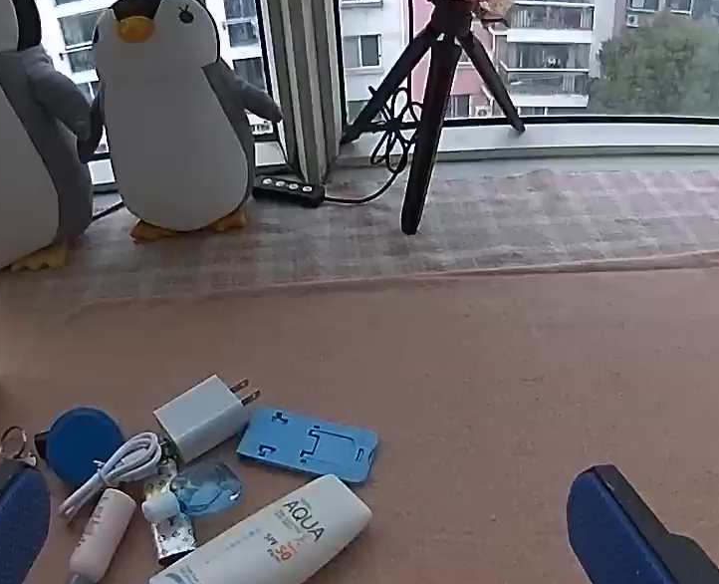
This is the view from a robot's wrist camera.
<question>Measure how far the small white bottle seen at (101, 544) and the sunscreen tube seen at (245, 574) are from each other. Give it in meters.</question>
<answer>0.085 meters</answer>
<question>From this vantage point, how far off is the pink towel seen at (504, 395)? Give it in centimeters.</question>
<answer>37.9 centimeters</answer>
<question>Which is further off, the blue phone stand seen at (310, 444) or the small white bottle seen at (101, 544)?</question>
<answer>The blue phone stand</answer>
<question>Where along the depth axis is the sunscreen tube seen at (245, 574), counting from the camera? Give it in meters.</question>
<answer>0.266 meters</answer>
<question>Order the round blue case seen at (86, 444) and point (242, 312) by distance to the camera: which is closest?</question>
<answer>The round blue case seen at (86, 444)</answer>
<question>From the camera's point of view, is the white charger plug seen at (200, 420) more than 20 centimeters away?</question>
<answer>Yes</answer>
